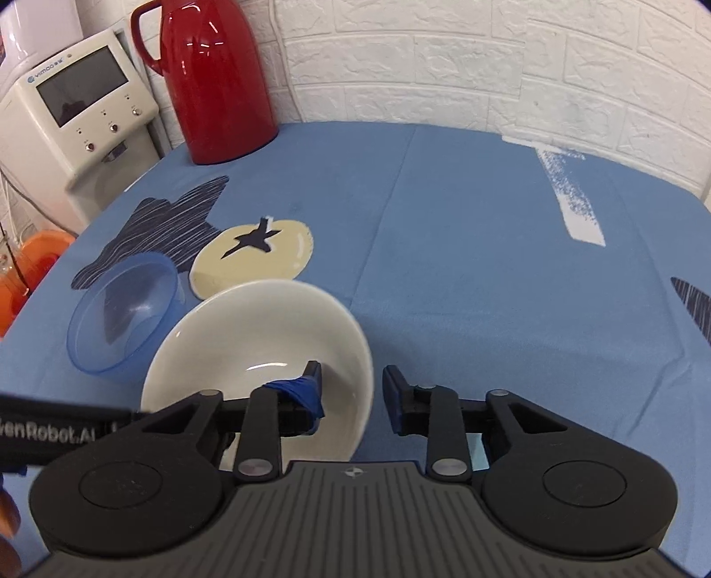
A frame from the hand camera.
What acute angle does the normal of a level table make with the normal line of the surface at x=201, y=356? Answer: 72°.
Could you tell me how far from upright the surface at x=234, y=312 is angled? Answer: 22°.
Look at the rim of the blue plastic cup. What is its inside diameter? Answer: 9.8 cm.
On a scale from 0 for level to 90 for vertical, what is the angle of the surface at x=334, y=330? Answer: 70°.
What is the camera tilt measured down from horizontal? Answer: 49°.
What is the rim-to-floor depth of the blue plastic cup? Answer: 4.5 cm.
